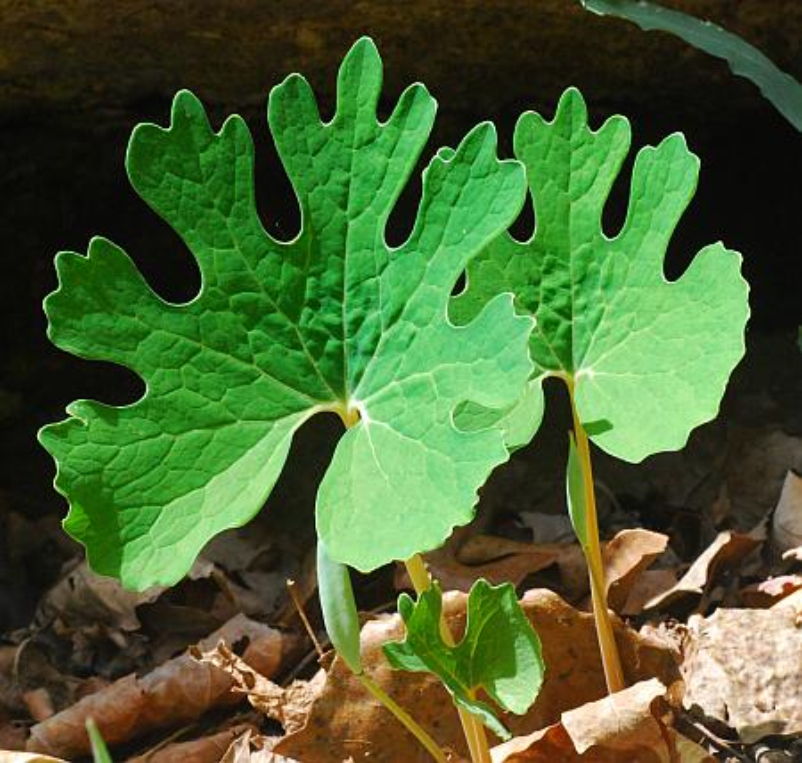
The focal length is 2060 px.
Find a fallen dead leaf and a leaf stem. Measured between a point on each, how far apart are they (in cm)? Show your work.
Fallen dead leaf: pixel (430, 701), depth ≈ 53.5 cm
Leaf stem: pixel (597, 560), depth ≈ 50.7 cm
Gap across the image ≈ 5.6 cm
Depth gap = 53.5 - 50.7 = 2.8 cm
Distance = √(gap across the image² + depth gap²) = √(5.6² + 2.8²) = 6.3 cm
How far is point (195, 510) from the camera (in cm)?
46.5
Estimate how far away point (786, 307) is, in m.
0.739
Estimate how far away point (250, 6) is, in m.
0.614
